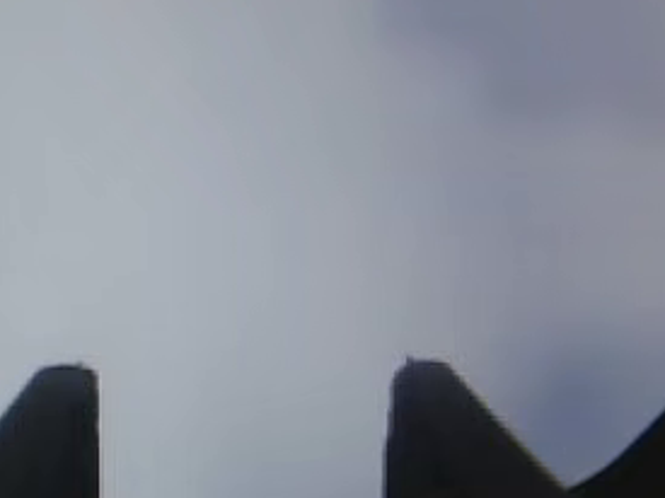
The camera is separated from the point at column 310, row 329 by 33 cm.
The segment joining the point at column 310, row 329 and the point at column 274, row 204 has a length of 4 cm.
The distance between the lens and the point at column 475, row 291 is 34 cm.
